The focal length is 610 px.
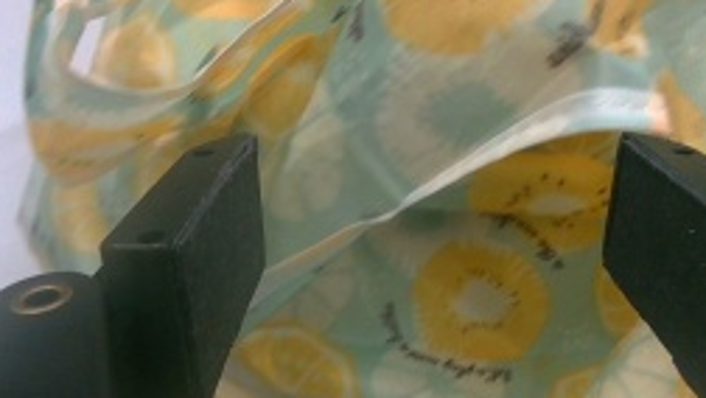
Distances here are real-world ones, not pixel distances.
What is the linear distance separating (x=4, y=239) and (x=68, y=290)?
207 mm

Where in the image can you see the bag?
(477, 29)

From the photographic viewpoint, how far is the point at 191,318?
0.079m

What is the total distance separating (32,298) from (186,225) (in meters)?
0.019

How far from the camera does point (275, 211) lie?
15.4 centimetres

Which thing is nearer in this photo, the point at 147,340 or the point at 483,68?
the point at 147,340

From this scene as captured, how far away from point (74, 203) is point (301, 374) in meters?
0.083

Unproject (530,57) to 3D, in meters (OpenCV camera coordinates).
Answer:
(0.039, -0.031, 0.131)

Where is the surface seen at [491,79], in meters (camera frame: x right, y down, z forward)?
(0.031, -0.027, 0.134)

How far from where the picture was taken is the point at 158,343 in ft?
0.257

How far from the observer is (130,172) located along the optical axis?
172 mm

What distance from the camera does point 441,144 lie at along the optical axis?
5.47 inches

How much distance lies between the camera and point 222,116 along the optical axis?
15.9cm

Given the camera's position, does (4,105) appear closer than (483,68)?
No

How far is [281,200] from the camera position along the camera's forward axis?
153 mm

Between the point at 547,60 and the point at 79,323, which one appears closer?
the point at 79,323

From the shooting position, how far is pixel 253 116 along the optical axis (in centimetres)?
16.0
